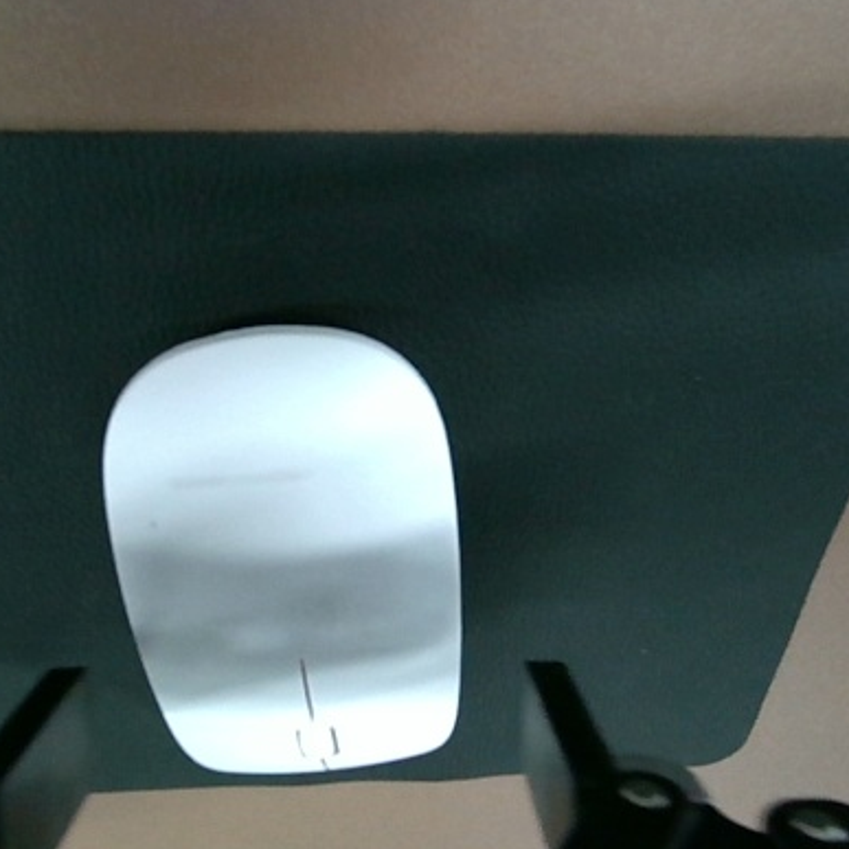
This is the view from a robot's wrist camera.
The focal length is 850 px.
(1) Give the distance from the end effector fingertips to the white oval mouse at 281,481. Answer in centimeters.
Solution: 5.1
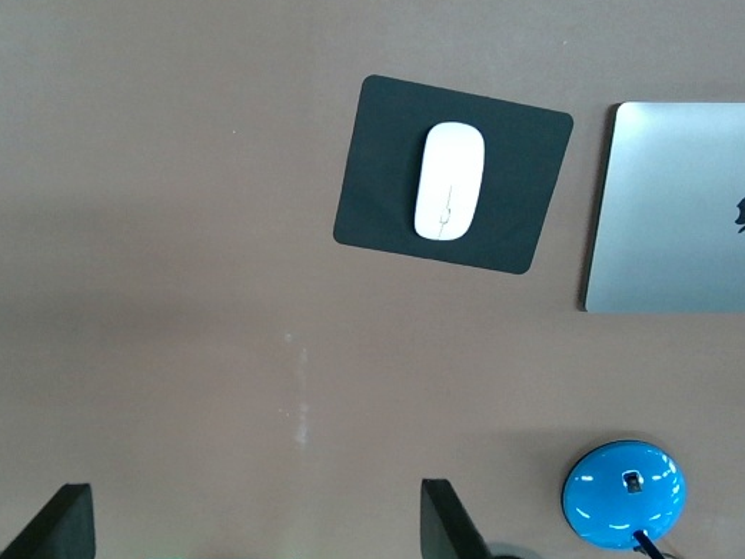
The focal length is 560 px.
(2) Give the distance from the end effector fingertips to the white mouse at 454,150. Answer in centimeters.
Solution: 42.7
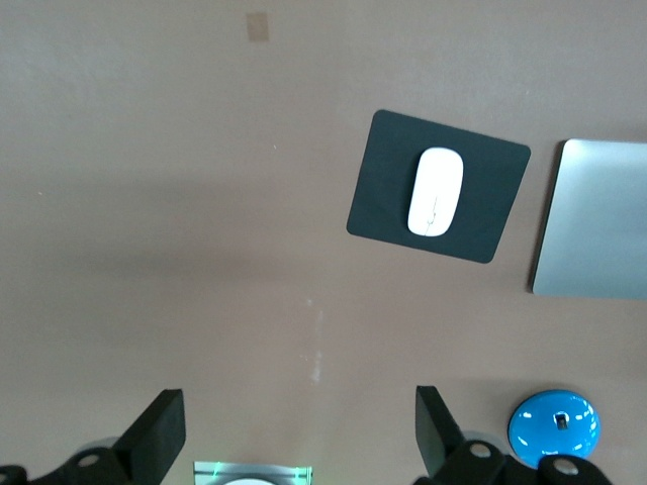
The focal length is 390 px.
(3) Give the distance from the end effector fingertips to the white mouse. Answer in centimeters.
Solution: 38.3
